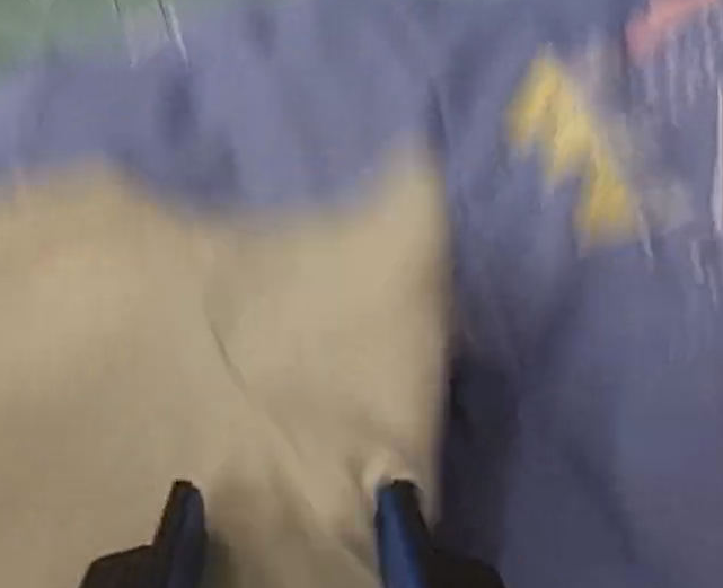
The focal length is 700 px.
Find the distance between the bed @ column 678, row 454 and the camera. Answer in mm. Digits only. 232
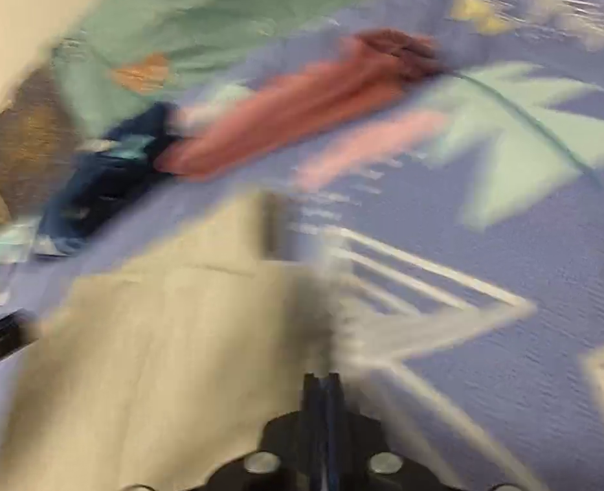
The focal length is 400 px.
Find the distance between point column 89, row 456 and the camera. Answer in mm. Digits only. 143
